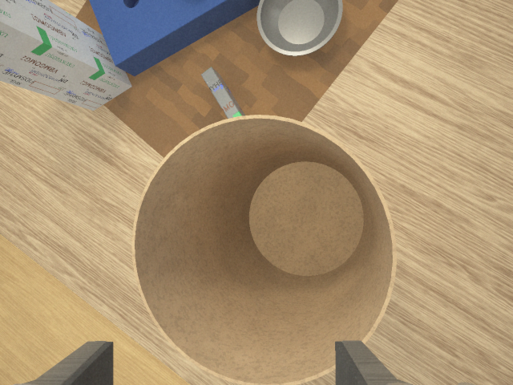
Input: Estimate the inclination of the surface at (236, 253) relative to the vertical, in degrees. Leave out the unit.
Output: 1
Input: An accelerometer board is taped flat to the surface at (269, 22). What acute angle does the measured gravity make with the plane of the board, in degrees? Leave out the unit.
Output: 46
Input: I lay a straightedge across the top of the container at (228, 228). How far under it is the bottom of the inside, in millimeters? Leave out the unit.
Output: 221
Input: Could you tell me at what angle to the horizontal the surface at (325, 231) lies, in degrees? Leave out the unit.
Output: 0
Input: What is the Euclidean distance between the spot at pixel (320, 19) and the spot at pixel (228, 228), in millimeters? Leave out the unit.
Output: 240
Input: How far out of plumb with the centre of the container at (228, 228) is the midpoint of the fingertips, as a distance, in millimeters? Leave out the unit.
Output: 30
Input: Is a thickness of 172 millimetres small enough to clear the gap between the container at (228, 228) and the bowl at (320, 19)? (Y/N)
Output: N
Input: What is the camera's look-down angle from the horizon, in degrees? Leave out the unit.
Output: 76
